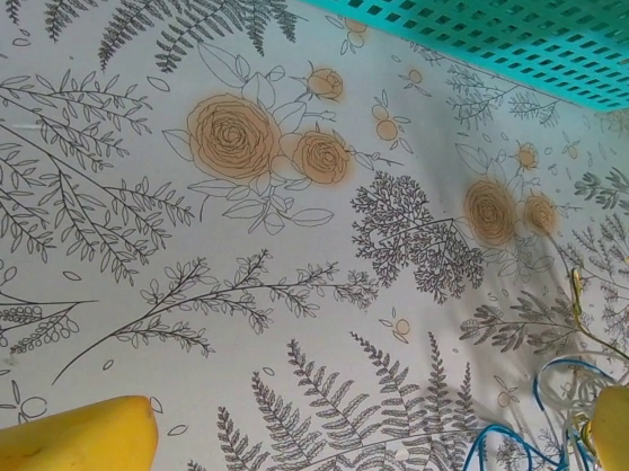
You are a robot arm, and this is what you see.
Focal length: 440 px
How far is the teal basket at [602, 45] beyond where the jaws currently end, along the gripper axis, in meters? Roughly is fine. About 0.18 meters, forward only.
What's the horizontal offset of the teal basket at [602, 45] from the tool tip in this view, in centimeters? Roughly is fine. That's 12 centimeters right.
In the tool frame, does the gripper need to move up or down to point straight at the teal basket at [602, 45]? Move up.
